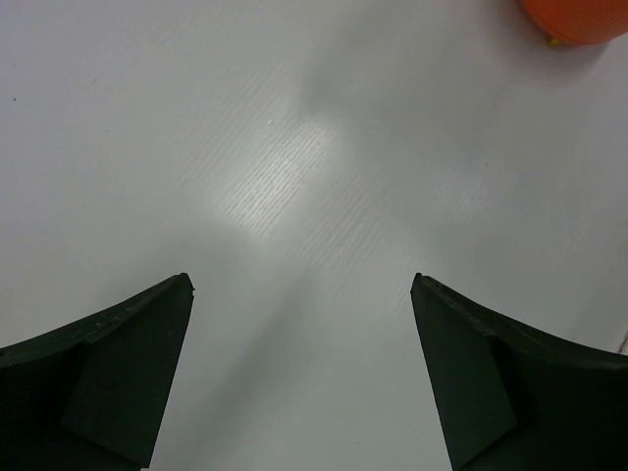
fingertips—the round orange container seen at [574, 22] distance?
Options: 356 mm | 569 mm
356 mm
